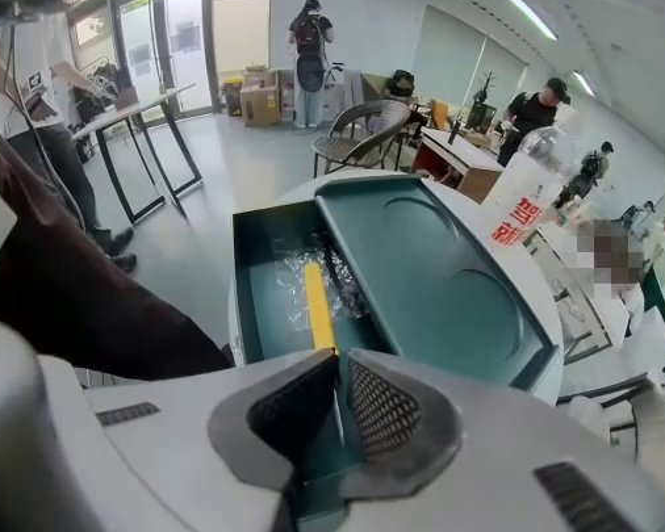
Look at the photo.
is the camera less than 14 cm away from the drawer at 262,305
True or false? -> false
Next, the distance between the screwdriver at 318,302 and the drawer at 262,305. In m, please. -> 0.095 m
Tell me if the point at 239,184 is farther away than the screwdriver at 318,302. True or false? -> true
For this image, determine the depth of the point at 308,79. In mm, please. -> 1806 mm
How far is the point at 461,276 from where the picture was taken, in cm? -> 15.5 cm
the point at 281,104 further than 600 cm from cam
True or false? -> false
